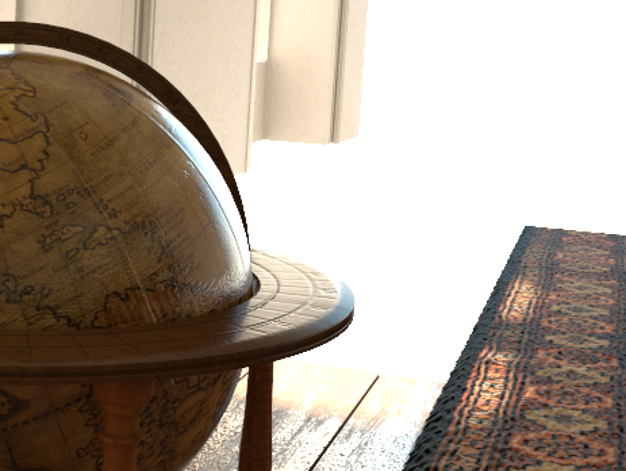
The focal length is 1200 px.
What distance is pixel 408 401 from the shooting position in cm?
502

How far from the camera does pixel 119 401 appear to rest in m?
1.70

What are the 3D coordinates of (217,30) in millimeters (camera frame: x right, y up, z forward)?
(-929, 1991, 11574)

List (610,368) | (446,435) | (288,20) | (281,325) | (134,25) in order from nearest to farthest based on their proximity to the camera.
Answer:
1. (281,325)
2. (446,435)
3. (610,368)
4. (134,25)
5. (288,20)

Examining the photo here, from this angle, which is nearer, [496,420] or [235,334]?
[235,334]

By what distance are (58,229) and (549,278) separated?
6.38 m

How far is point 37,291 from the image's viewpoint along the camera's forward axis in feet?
5.82

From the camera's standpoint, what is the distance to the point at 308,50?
17.1 metres

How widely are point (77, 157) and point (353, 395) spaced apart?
3.30 m

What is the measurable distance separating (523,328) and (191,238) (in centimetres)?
466

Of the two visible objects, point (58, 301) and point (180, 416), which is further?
point (180, 416)

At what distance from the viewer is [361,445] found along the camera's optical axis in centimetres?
441

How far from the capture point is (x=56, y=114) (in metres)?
1.90

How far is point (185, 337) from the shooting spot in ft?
5.89

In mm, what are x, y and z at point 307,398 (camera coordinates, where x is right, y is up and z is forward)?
(-26, -661, 4933)

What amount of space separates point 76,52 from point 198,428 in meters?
0.72

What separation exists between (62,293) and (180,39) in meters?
9.01

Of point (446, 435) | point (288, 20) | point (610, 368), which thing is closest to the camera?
point (446, 435)

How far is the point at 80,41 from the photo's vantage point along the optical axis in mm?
2179

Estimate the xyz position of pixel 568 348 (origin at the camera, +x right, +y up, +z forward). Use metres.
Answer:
(1.23, -0.54, 6.06)

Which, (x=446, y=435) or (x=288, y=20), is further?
(x=288, y=20)

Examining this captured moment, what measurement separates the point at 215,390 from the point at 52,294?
39 centimetres

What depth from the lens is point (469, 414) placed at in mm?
4811
